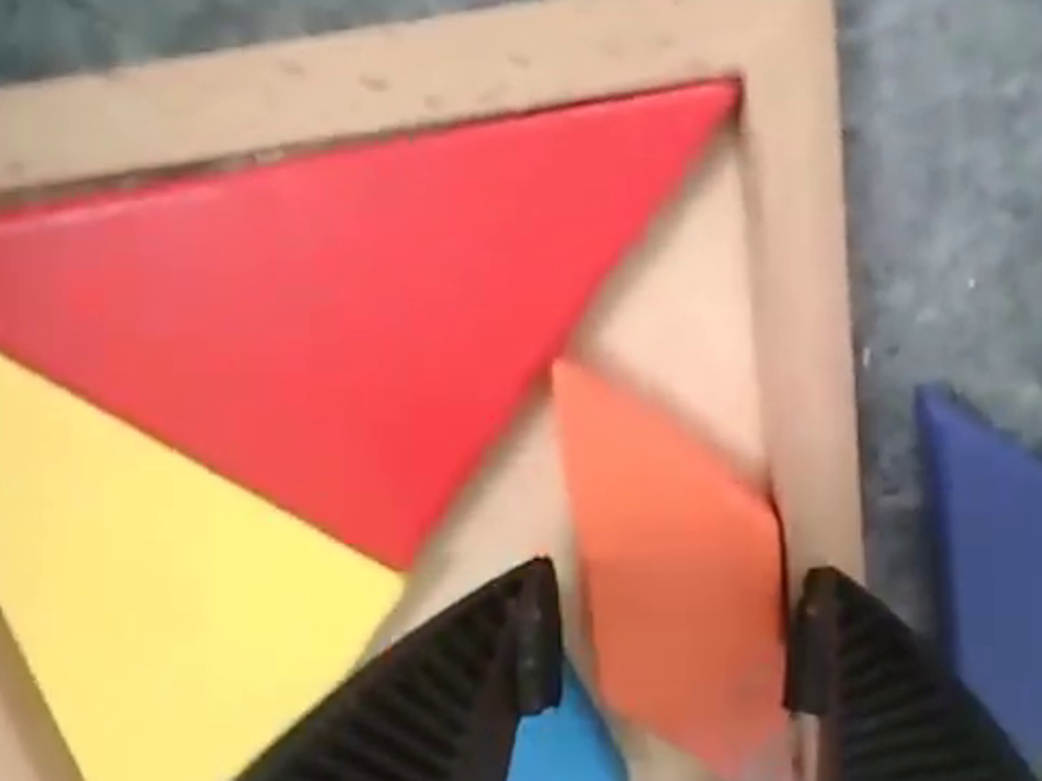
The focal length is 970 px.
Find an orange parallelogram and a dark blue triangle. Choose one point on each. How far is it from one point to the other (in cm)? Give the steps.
Orange parallelogram: at (672, 546), depth ≈ 13.2 cm
Dark blue triangle: at (1036, 570), depth ≈ 13.1 cm
Difference across the image ≈ 4.9 cm
Depth difference = 13.2 − 13.1 = 0.1 cm
Total distance = √(difference across the image² + depth difference²) = √(4.9² + 0.1²) = 4.9 cm
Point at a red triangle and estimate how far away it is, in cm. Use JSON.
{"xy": [339, 334], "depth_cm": 11.9}
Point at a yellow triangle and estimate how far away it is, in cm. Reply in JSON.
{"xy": [148, 615], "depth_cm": 13.5}
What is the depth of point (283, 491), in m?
0.13
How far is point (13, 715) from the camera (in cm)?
13.9
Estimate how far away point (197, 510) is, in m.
0.13
